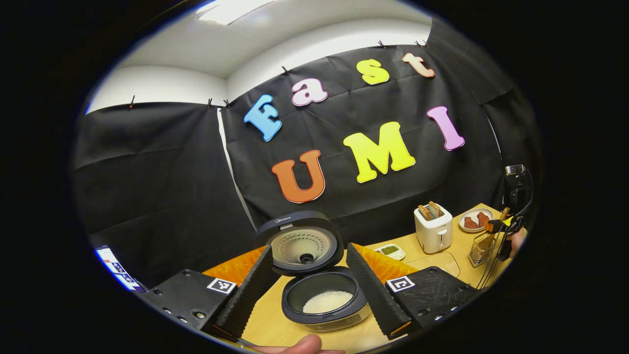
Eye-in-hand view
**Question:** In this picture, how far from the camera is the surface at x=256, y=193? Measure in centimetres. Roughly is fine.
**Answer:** Approximately 93 cm.

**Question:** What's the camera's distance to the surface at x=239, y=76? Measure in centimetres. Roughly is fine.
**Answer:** 133 cm from the camera.

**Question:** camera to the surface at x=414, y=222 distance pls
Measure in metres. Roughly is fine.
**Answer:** 0.66 m from the camera.

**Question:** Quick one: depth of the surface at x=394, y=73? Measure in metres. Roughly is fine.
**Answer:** Roughly 0.63 m from the viewpoint.

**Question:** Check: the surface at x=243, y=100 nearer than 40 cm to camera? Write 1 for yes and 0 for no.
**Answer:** 0

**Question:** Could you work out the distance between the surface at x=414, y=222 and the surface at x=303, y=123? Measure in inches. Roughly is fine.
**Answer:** Best guess: 34 in.

